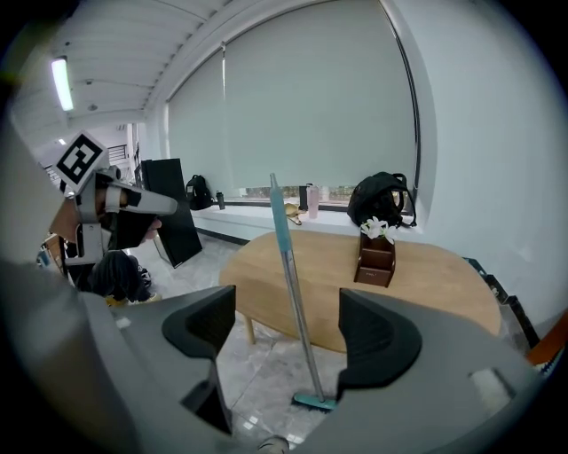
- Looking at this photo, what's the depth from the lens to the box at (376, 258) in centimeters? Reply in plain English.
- Estimated at 33.4cm.
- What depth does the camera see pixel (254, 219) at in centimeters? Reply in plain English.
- Maybe 123.1cm.
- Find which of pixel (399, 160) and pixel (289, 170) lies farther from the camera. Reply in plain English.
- Probably pixel (289, 170).
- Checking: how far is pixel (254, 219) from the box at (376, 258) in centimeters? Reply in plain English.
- I get 106.7cm.
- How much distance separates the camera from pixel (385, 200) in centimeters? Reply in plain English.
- Somewhere near 66.2cm.
